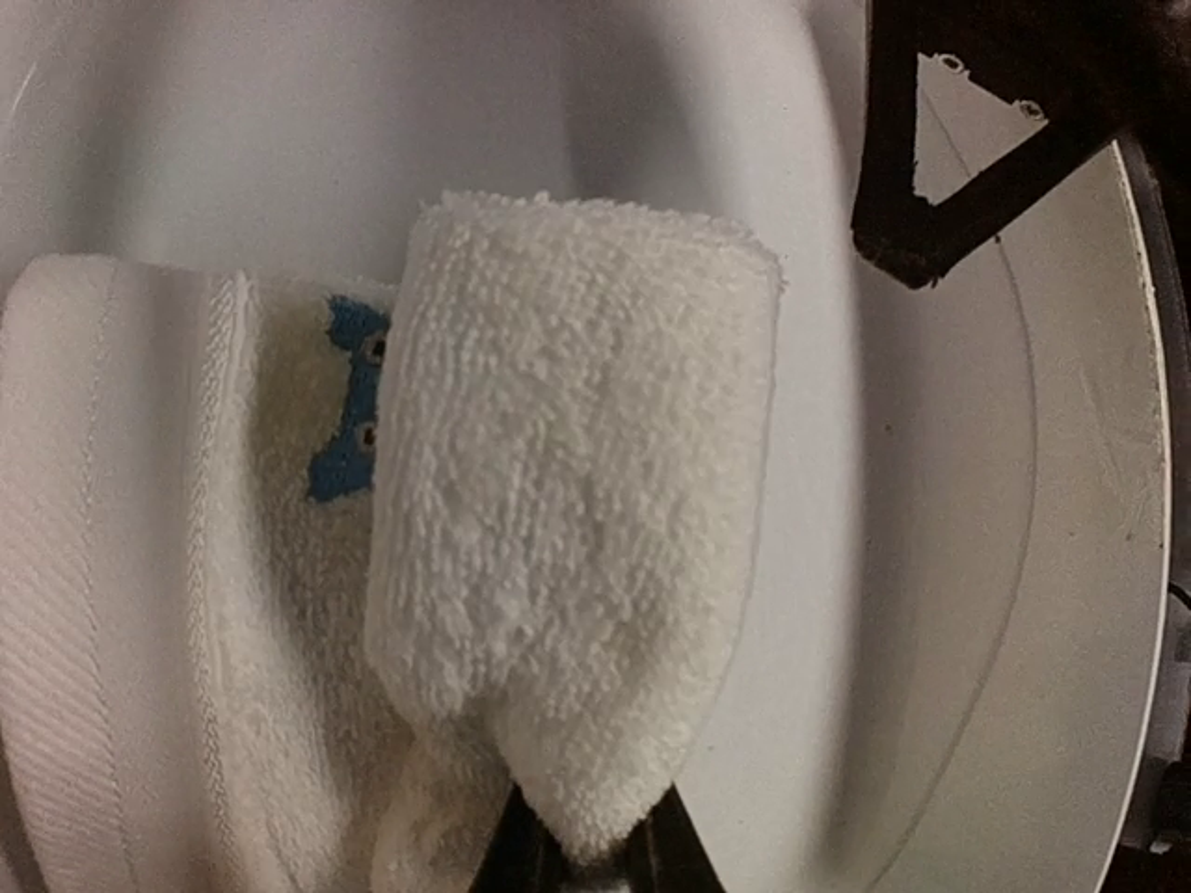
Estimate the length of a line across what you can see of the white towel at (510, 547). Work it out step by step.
Physical size: about 4.4 cm
Edges: (373, 537), (750, 567)
Size in the image = sqrt((750 - 373)^2 + (567 - 537)^2) = 378 px
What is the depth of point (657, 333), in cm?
6.4
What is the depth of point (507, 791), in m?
0.075
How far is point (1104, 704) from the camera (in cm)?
11.3
